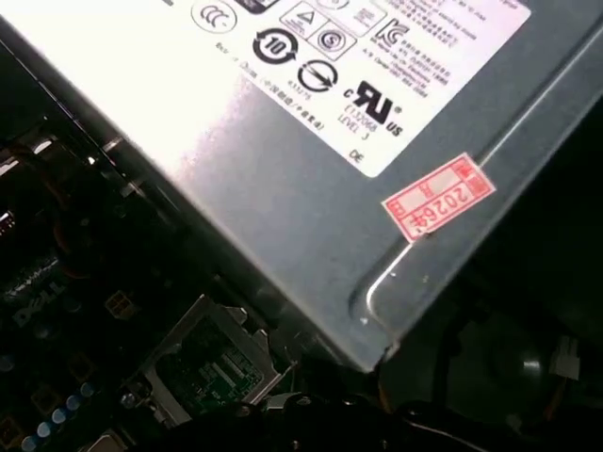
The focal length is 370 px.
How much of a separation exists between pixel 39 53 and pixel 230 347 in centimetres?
14.6

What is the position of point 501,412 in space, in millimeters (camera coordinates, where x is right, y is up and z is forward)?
(100, -89, 183)

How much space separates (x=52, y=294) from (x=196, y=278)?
0.225 ft

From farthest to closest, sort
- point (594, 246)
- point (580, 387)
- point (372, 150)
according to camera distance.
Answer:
point (580, 387) → point (594, 246) → point (372, 150)

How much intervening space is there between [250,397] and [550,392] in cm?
14.2

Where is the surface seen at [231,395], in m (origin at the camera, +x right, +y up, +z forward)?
(-0.031, -0.074, 0.170)

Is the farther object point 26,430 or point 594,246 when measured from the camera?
point 26,430

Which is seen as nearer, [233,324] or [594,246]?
[594,246]

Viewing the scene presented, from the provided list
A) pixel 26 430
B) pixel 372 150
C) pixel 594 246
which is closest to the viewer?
pixel 372 150

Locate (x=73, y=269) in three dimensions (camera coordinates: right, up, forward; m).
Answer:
(-0.081, -0.013, 0.132)

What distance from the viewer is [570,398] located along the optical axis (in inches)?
6.91

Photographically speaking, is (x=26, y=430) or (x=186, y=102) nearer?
(x=186, y=102)

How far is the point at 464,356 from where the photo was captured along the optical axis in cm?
18.9

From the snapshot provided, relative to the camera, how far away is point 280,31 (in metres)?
0.057

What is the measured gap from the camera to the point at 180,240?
0.639 feet

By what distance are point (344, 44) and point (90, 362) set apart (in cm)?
17.1

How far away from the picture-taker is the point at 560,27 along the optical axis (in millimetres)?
60

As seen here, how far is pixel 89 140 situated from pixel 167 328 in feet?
0.320

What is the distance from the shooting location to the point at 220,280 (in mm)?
188

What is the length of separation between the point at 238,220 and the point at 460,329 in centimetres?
17.8

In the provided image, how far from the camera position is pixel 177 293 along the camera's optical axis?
0.597 feet

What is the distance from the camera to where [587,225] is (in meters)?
0.128

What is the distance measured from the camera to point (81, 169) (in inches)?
6.89
